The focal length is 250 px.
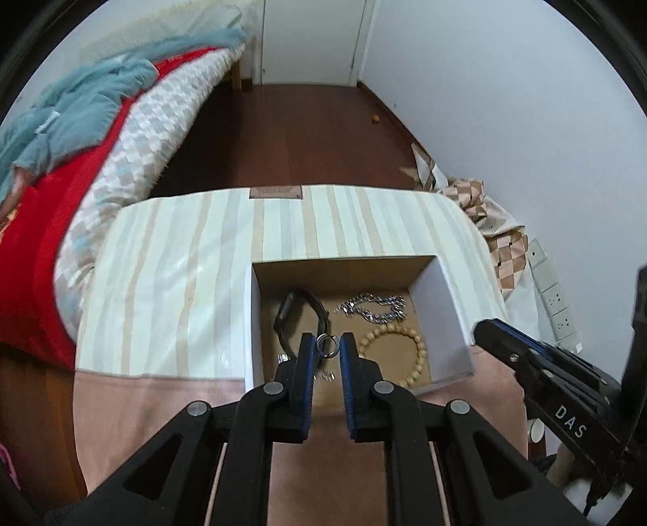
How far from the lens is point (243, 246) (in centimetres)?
27.5

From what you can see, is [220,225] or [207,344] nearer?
[207,344]

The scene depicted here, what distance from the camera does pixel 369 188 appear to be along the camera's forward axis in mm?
353

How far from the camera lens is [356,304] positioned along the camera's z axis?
0.257 metres

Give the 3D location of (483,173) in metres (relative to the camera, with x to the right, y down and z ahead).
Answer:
(0.639, -0.409, 0.793)

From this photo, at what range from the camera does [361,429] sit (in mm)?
61

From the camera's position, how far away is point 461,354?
18.2 cm

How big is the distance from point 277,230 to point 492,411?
0.345m

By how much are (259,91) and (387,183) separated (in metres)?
1.385

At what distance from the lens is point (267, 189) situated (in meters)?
0.326

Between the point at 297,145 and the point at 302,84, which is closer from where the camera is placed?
the point at 297,145

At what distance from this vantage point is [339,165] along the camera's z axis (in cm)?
108.7

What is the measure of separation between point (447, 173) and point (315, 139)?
2.312 ft

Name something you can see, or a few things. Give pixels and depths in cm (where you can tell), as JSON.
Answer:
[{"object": "silver ring", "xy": [326, 346]}, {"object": "beaded bracelet", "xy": [398, 352]}, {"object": "black watch", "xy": [297, 316]}, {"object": "silver chain", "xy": [373, 308]}, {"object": "open box", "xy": [444, 324], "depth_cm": 20.9}]

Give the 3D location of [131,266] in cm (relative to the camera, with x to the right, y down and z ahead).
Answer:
(-24.3, -1.1, 24.0)

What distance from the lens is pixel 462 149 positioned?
0.879m

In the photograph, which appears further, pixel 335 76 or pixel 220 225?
pixel 335 76

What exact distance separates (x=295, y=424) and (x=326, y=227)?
0.866 feet
